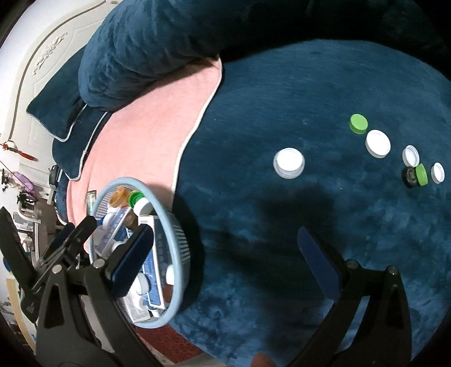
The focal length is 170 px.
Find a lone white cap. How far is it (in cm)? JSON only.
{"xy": [289, 163], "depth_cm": 20.3}
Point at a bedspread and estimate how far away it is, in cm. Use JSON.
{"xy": [310, 99], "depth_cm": 23.6}
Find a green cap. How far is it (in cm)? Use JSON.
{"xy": [358, 123], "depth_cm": 18.1}
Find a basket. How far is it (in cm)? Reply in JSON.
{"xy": [180, 246], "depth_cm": 19.9}
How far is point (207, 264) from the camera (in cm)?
23.5
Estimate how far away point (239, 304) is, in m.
0.197
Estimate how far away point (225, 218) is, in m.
0.241
